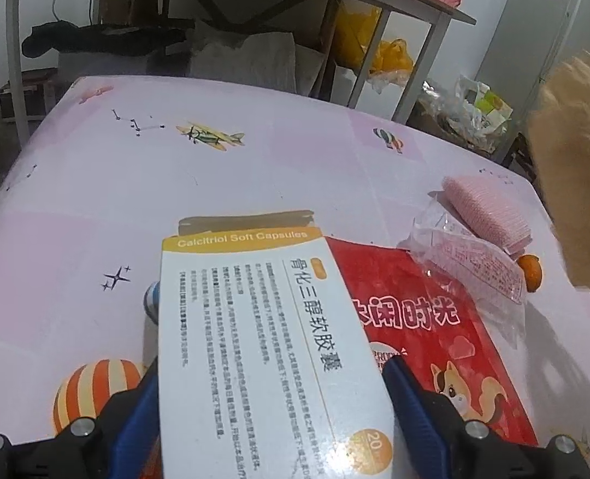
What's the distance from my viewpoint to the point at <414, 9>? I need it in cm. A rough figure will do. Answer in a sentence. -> The point at <414, 9> appears at a camera distance of 60 centimetres.
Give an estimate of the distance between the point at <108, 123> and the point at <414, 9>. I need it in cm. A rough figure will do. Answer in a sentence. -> The vector from the point at <108, 123> to the point at <414, 9> has a length of 68 centimetres.
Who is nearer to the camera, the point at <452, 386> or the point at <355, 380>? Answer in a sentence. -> Looking at the point at <452, 386> and the point at <355, 380>, what sits nearer the lens is the point at <355, 380>.
